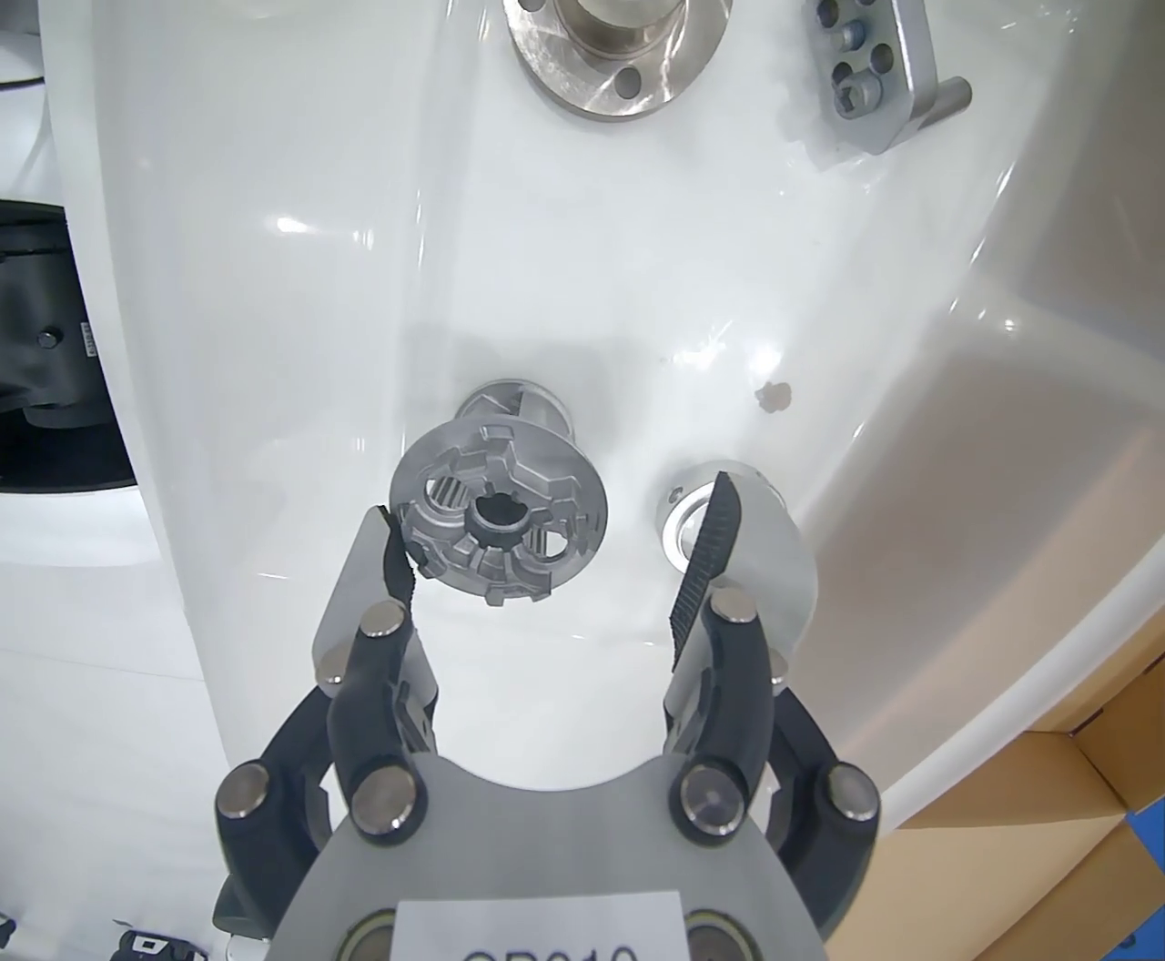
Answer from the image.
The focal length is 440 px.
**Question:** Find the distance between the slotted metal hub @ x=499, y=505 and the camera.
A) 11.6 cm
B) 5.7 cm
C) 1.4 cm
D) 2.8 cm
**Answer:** A)

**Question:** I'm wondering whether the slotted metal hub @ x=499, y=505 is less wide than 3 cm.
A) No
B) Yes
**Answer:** A)

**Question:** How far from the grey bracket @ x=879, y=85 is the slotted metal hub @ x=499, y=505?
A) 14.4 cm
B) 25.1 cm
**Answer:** A)

